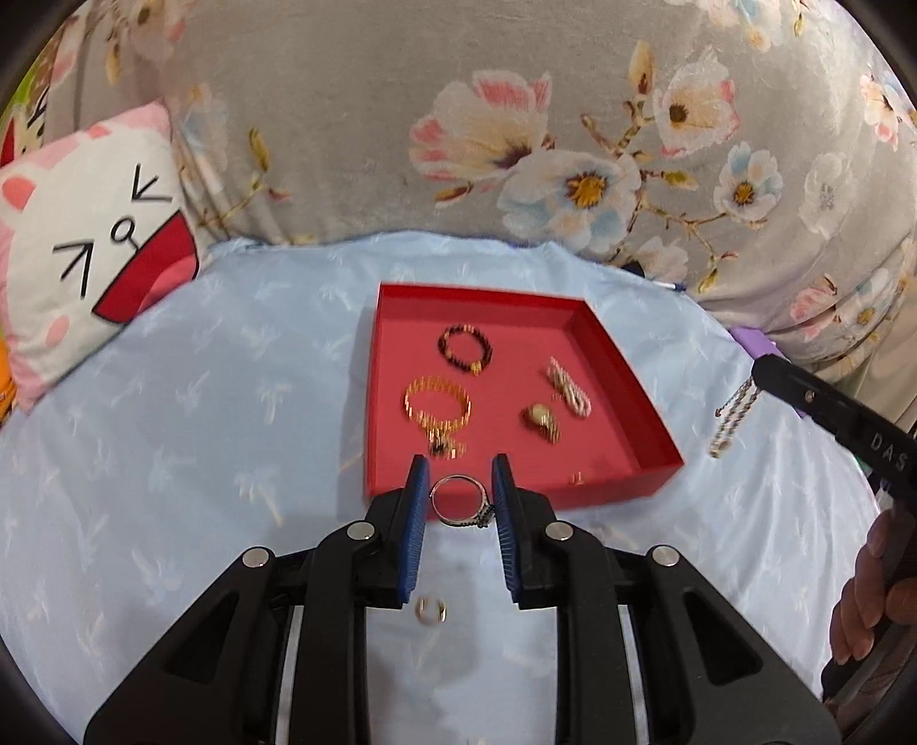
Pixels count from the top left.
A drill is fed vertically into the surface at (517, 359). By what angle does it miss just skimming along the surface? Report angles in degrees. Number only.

88

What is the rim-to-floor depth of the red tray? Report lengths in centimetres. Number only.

4.3

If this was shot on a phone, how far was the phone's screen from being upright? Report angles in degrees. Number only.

42

